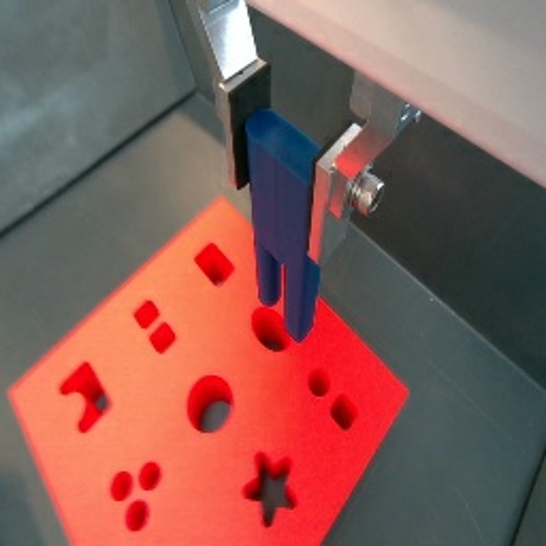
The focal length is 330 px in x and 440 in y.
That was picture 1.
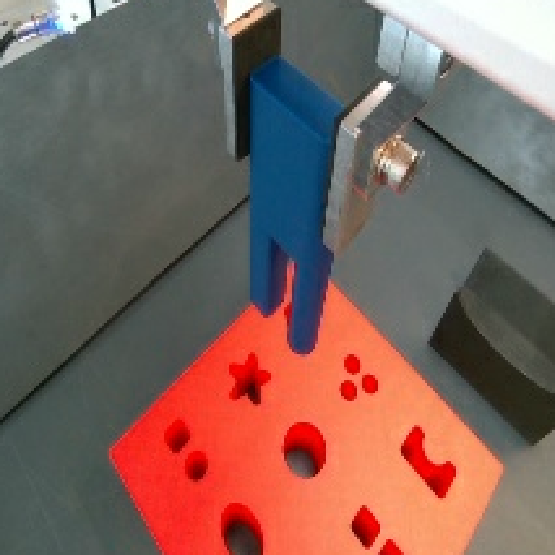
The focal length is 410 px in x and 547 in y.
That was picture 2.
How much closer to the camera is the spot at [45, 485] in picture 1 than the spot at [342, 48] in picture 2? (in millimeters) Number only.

296

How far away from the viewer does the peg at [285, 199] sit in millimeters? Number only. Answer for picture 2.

153

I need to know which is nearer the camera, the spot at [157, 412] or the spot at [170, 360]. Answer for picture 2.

spot at [157, 412]

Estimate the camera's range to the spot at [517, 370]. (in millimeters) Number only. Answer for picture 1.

322

